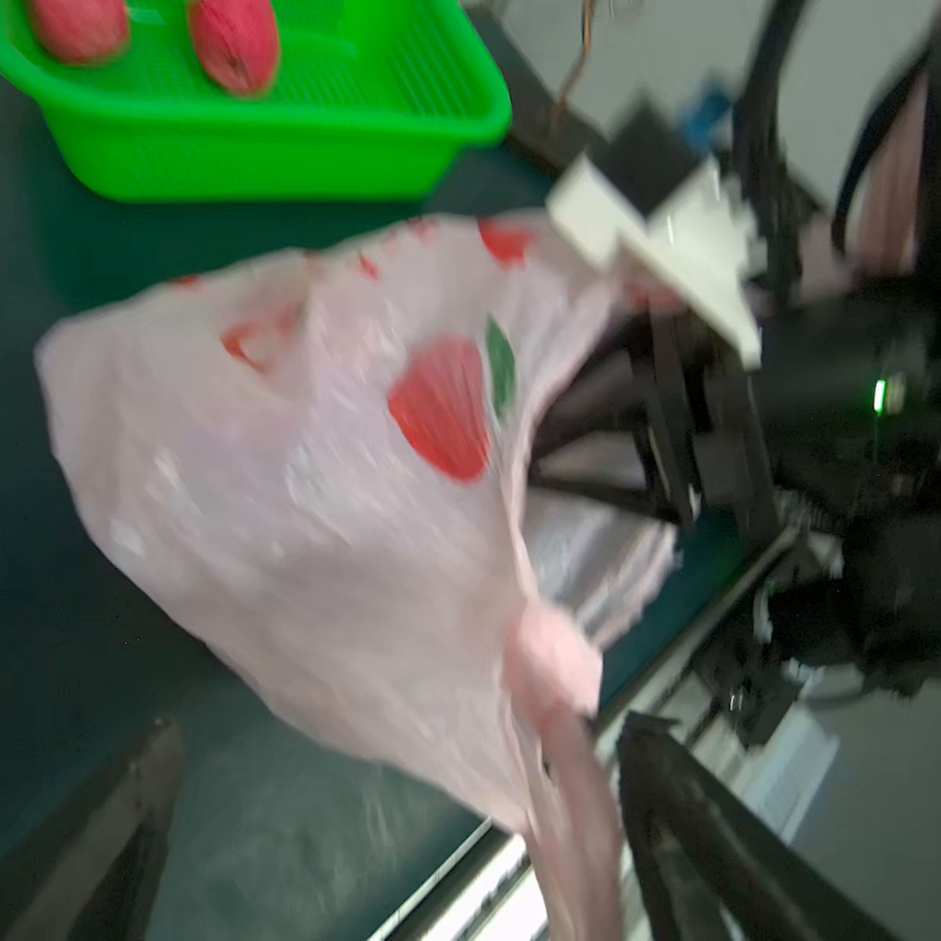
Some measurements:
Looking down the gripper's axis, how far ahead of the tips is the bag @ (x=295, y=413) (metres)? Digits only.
0.106
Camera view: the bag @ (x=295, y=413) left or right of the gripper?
left
